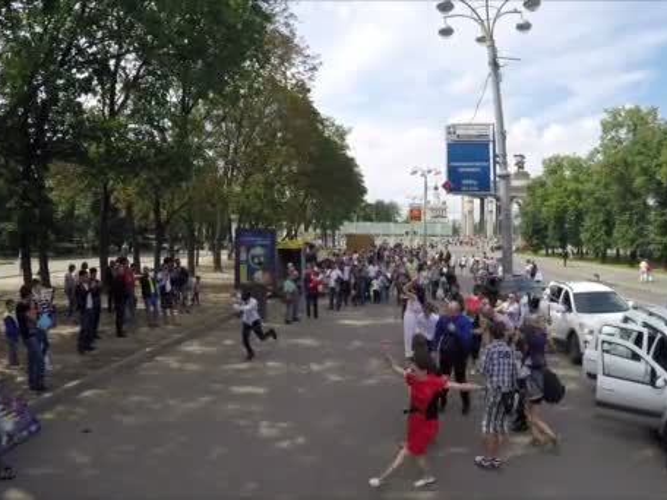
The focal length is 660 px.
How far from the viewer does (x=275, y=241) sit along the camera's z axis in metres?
25.6

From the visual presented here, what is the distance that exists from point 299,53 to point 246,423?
28.5m

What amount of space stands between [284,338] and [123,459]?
976 cm

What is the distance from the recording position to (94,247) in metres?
75.1

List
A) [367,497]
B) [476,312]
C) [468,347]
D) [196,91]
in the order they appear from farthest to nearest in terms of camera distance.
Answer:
1. [196,91]
2. [476,312]
3. [468,347]
4. [367,497]

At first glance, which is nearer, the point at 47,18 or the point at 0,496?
the point at 0,496

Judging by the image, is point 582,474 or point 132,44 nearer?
point 582,474

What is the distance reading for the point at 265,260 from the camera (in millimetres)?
25421

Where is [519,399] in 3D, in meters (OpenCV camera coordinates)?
(2.61, 2.10, 9.16)

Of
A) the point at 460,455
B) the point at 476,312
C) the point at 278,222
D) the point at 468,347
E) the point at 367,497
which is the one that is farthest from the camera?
the point at 278,222

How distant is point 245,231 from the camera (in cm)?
2498

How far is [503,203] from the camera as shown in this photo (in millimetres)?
17784

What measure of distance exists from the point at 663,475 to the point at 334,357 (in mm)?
8364

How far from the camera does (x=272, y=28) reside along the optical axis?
106 feet

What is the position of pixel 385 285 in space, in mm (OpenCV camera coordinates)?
(2167, 1493, 27487)

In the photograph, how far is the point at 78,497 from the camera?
687cm

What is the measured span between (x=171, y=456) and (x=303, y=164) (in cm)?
3231

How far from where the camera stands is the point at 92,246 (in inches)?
2940

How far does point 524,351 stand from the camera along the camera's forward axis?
8797 millimetres

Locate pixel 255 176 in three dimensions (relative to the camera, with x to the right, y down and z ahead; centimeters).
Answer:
(-425, -402, 3621)

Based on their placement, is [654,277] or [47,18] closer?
[47,18]

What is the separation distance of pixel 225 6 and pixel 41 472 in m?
11.8

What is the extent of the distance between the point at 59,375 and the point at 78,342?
2.59m
